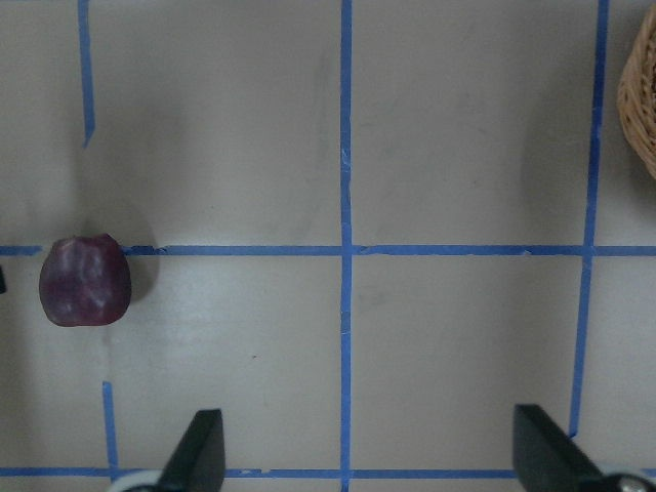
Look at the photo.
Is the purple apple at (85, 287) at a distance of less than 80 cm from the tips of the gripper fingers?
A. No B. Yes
B. Yes
